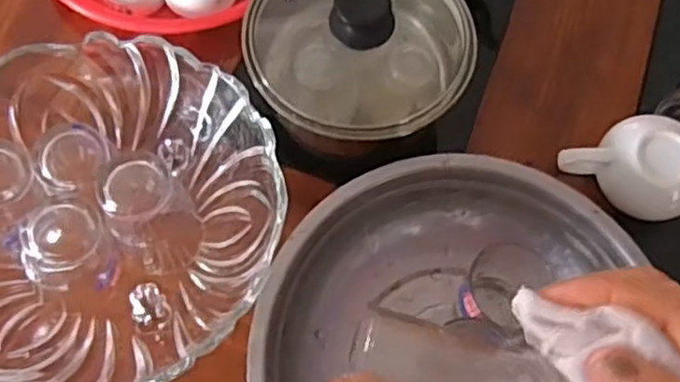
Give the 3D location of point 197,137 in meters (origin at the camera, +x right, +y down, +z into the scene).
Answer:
(-0.100, -0.039, 0.480)

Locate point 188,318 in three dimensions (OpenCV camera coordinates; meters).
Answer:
(-0.096, 0.079, 0.444)

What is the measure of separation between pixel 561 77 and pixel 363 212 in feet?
0.75

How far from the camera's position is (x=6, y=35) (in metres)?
0.57

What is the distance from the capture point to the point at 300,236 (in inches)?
17.49

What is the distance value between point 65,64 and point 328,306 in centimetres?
26.0

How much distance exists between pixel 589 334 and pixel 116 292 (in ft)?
1.07

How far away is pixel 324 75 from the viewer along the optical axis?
476 millimetres

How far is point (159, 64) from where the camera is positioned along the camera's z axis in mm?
468

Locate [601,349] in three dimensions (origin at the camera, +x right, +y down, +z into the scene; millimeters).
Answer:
(89, 53, 237)

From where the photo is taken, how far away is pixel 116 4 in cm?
56.2

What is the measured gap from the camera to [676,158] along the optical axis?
484mm

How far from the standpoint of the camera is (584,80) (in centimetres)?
57.2

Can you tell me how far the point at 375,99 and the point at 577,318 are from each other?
29.4cm

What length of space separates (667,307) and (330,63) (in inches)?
11.74

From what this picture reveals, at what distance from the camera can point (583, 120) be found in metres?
0.56

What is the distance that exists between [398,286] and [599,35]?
0.947ft

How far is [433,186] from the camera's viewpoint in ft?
1.53
